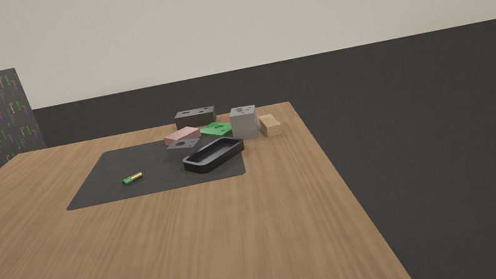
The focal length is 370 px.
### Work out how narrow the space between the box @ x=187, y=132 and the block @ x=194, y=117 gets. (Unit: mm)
59 millimeters

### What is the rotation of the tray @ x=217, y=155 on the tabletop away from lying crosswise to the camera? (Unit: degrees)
52 degrees

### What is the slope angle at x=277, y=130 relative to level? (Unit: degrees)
90 degrees

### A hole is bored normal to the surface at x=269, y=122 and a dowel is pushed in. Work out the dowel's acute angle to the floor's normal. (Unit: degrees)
0 degrees

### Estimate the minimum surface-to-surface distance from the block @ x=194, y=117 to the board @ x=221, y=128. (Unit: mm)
8 millimeters

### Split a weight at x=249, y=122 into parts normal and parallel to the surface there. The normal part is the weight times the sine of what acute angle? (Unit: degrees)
0 degrees

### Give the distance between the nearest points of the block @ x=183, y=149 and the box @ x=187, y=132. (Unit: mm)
36 millimeters

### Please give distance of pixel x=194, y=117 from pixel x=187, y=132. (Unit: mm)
121 millimeters

